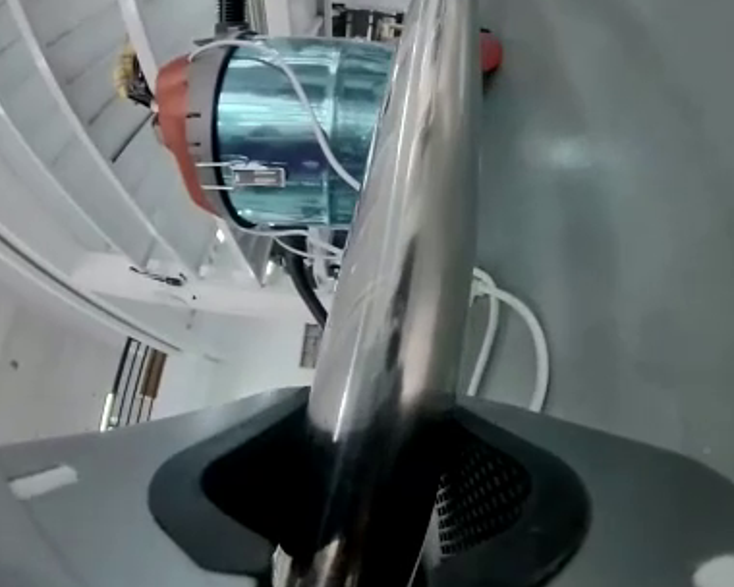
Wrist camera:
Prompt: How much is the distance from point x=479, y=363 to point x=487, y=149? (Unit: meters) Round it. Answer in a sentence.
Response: The Euclidean distance from point x=479, y=363 to point x=487, y=149 measures 0.21 meters.

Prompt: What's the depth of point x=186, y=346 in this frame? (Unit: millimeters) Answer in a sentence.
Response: Point x=186, y=346 has a depth from the camera of 3986 millimeters.

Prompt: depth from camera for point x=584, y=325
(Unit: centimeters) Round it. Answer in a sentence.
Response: Looking through the camera, point x=584, y=325 is about 15 centimeters away.

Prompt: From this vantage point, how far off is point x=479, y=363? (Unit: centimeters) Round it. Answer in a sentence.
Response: Point x=479, y=363 appears at a camera distance of 26 centimeters.

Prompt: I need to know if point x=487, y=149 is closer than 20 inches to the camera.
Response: Yes

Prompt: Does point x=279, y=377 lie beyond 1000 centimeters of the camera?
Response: No

